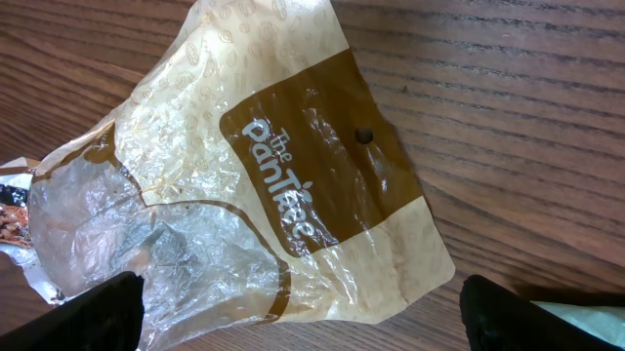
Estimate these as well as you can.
Operator: Camera-wise, pixel (243, 180) or pixel (60, 320), which is closer?
Robot: pixel (60, 320)
Operator: how far away is the brown snack bag at (244, 185) from the camera in this shot
Robot: roughly 5.4 inches
Operator: the depth at pixel (283, 199)?
Robot: roughly 5.2 inches
Operator: is the camera less than 8 inches away from pixel (191, 105)
Robot: yes
Operator: What's the distance to pixel (623, 199) from the camera position?
Robot: roughly 4.7 inches
Operator: How far off is pixel (308, 250) from whoever took this picture?
Robot: roughly 5.4 inches
Operator: Report the depth value at pixel (572, 172).
Robot: roughly 4.8 inches
